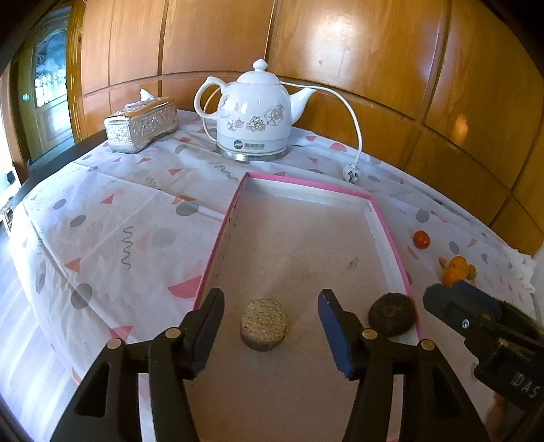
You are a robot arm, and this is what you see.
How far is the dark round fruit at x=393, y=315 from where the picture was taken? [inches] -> It's 5.8 inches away.
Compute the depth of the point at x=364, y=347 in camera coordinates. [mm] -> Its depth is about 67 millimetres.
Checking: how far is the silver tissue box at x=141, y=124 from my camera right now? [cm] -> The silver tissue box at x=141, y=124 sits about 34.5 centimetres away.
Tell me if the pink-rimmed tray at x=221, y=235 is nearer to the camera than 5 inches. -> no
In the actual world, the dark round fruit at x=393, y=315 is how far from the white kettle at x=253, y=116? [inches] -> Estimated: 13.4 inches.
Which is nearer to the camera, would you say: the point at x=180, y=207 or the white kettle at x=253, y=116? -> The point at x=180, y=207, it seems.
